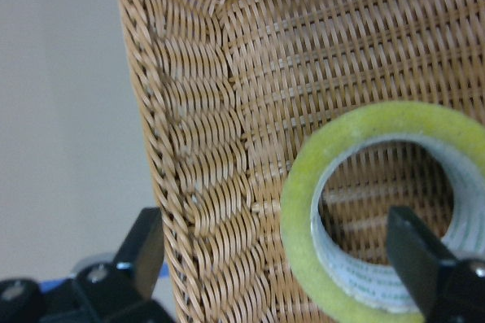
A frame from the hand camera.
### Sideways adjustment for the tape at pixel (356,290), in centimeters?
4 centimeters to the right or so.

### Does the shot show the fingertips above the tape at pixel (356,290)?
Yes.

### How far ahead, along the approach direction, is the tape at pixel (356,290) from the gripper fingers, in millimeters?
About 14 millimeters.

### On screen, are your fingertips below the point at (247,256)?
No.

